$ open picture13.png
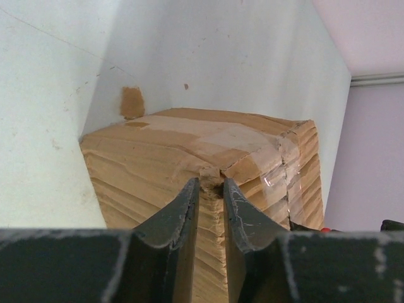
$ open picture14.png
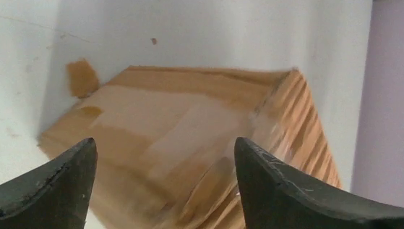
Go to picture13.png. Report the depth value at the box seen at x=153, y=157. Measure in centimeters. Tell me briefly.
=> 19.2 cm or so.
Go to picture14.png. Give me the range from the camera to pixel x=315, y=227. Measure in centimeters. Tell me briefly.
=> Pixel x=315, y=227 sits about 7.3 cm away.
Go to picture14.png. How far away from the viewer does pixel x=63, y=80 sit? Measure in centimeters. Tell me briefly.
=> Roughly 29.3 cm from the viewpoint.
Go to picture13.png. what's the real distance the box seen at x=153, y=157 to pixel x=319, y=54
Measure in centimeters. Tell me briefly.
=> It comes to 65.1 cm.
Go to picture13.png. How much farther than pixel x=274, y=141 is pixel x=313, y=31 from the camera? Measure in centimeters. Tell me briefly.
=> Close to 46.2 cm.
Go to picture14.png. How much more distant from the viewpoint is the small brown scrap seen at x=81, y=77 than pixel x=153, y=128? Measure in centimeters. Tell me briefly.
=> Approximately 10.9 cm.
